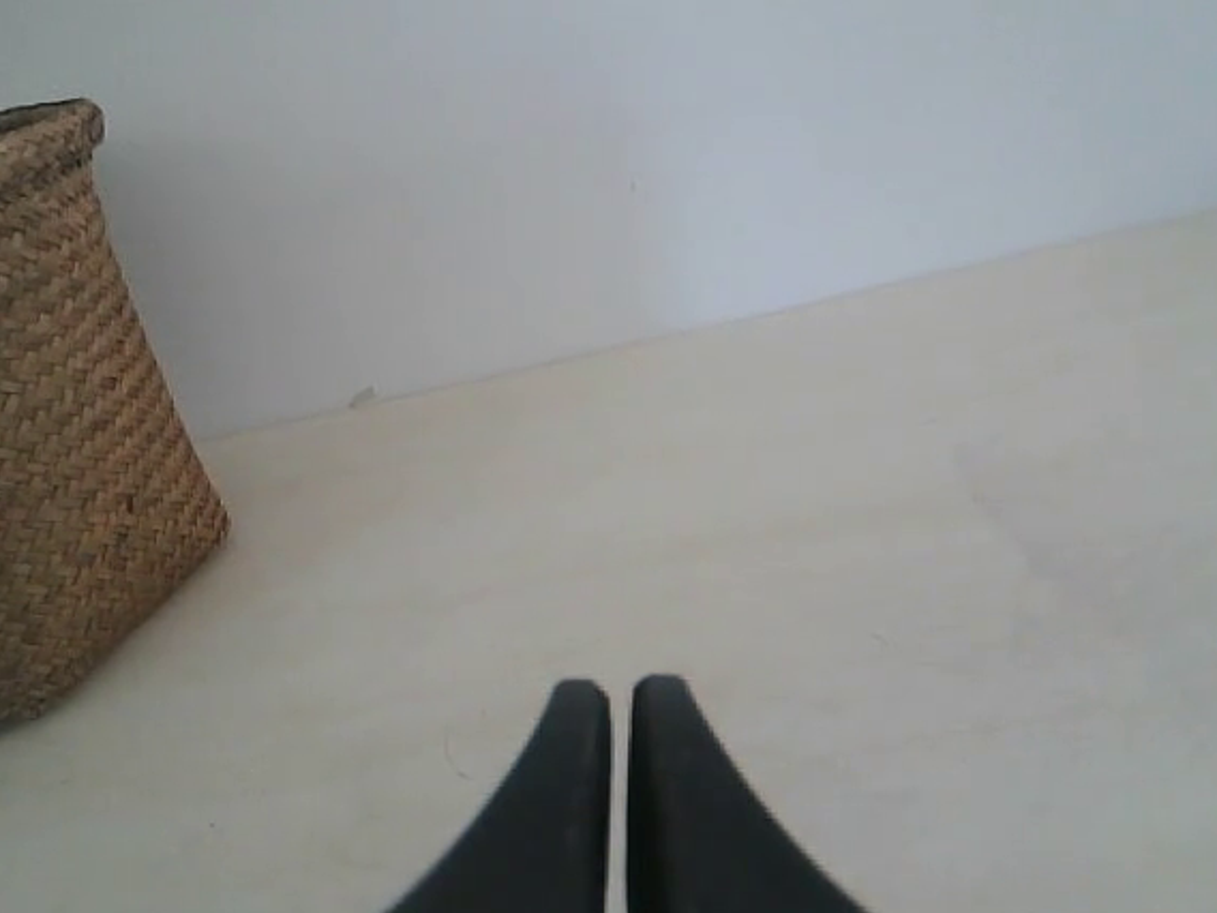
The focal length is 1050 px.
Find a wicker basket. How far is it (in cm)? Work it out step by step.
Pixel: (50, 410)
Edge pixels: (85, 101), (85, 678)
Size in pixels = 678 - 101 = 577 px
True size ≈ 27.7 cm
Depth = focal length * true size / size in pixels = 1050 * 27.7 / 577 = 50.4 cm
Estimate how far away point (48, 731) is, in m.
0.484
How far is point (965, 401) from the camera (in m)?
0.547
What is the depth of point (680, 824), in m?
0.085
